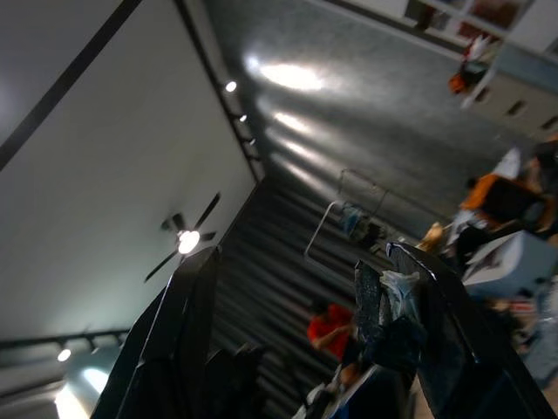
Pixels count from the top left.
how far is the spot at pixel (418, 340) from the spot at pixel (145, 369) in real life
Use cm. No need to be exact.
around 6 cm
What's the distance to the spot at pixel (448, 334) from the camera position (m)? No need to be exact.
around 0.07 m
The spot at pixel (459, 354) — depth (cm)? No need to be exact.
around 7 cm
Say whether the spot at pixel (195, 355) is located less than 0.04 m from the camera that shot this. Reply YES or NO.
NO
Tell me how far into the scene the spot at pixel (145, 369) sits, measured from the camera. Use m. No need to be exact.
around 0.06 m
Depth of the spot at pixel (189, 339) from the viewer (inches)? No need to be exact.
around 3 in
